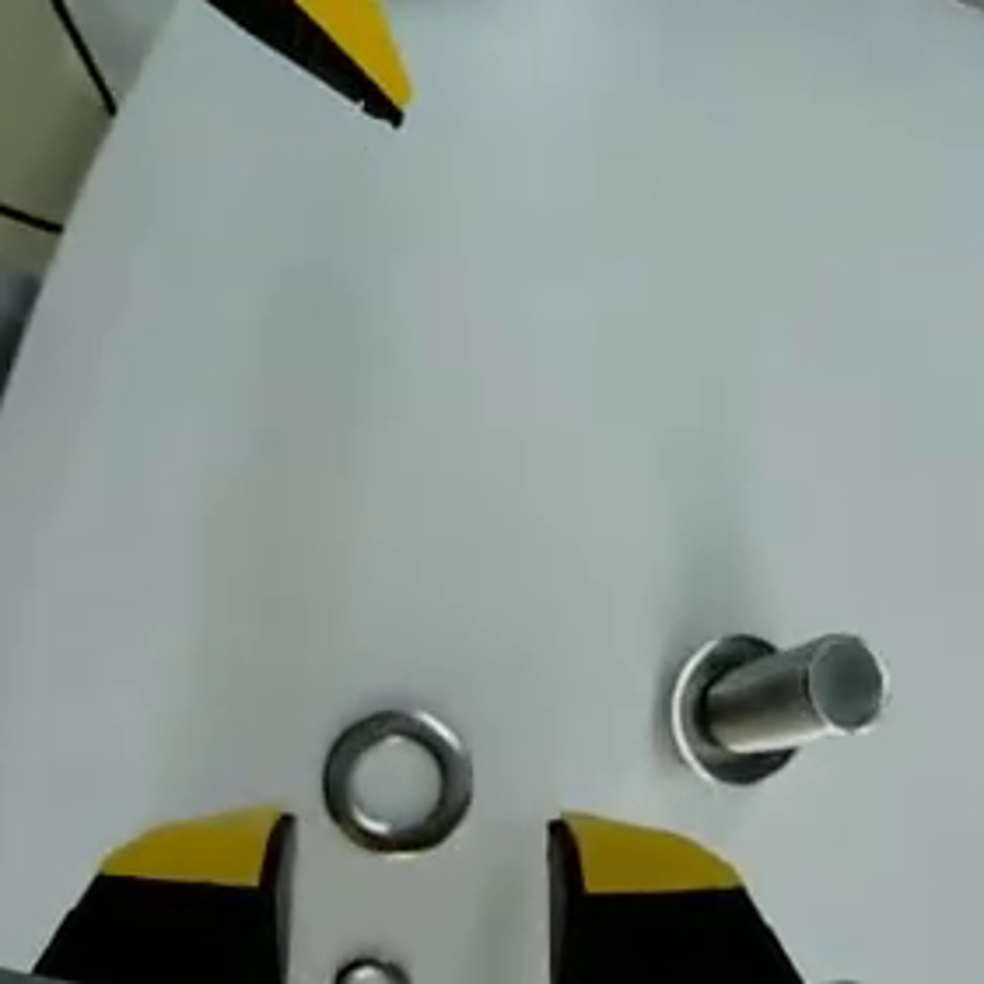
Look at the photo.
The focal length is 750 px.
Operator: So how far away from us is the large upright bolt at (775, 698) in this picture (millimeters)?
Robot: About 113 millimeters
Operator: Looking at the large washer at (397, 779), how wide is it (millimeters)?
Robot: About 34 millimeters
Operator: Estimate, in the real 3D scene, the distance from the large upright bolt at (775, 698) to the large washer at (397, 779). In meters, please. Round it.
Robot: About 0.09 meters
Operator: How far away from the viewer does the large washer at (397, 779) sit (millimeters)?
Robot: About 163 millimeters
